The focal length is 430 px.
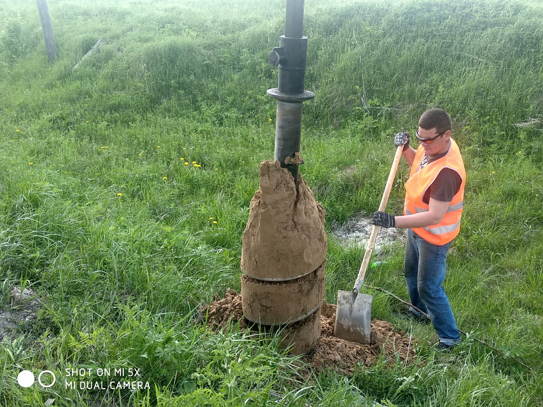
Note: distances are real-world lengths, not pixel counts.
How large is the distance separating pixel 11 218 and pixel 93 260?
3.06 ft

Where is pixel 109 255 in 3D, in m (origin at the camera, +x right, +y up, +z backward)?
(-1.20, -0.39, -3.16)

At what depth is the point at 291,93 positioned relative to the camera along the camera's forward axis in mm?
2314

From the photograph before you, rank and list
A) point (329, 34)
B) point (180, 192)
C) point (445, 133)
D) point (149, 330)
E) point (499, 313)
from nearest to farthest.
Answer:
point (149, 330)
point (445, 133)
point (499, 313)
point (180, 192)
point (329, 34)

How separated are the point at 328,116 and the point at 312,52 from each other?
1.74m

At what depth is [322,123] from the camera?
688 centimetres

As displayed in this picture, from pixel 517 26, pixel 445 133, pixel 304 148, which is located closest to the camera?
pixel 445 133

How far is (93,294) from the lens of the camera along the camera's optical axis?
2.85 m

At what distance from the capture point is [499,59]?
6.73 meters

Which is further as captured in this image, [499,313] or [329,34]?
[329,34]

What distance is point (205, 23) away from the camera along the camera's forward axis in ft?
33.3

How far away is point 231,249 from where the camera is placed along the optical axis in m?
3.97

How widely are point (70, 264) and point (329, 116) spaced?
5.00 m

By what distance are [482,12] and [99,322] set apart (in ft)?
27.2

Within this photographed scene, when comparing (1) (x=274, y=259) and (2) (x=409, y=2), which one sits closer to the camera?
(1) (x=274, y=259)

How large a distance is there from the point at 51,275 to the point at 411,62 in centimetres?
630

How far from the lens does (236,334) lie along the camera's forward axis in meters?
2.44

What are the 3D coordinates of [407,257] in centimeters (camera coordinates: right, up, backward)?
(111, -44, -350)

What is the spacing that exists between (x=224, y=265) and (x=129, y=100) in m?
5.38

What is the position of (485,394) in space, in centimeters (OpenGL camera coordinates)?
(125, -112, -249)

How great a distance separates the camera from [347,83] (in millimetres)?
7195

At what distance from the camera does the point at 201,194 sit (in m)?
4.96

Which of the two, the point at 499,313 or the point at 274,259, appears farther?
the point at 499,313
